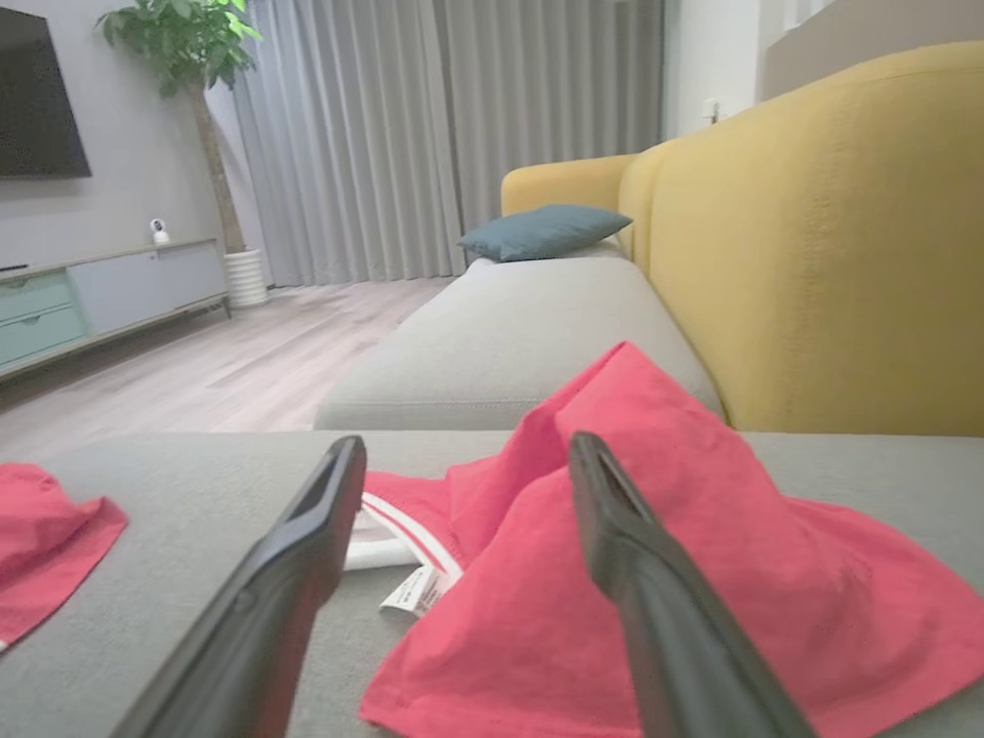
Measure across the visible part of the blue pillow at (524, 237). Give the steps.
Actual span ~ 50.7 cm
Endpoints: (473, 251), (618, 213)
Span in pixels = sqrt((618 - 473)**2 + (251 - 213)**2) = 150 px
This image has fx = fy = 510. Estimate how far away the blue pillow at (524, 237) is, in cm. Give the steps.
Distance from the camera = focal length * actual span / span in pixels = 510 * 50.7 / 150 = 172.4 cm
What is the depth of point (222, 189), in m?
3.234
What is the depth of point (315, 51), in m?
3.447
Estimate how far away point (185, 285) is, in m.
2.797
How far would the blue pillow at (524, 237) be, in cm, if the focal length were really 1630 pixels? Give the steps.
Distance from the camera = focal length * actual span / span in pixels = 1630 * 50.7 / 150 = 550.9 cm
